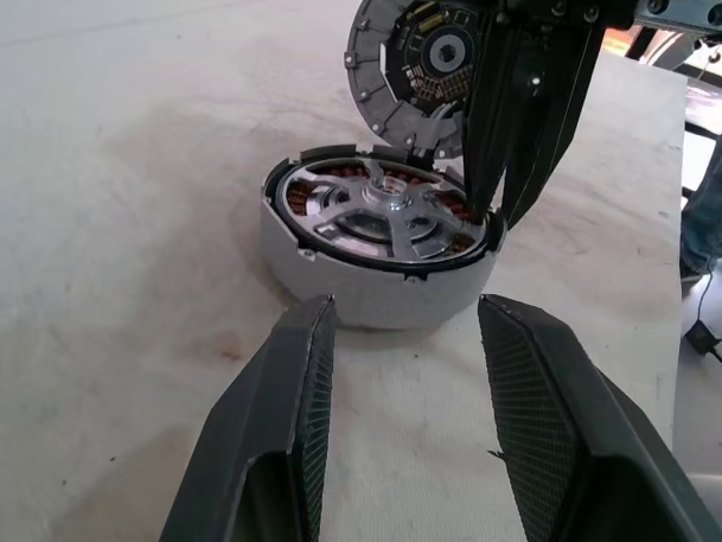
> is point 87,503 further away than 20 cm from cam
No.
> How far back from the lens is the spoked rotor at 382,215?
17.5 cm.
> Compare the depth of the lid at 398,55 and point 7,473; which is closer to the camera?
Point 7,473.
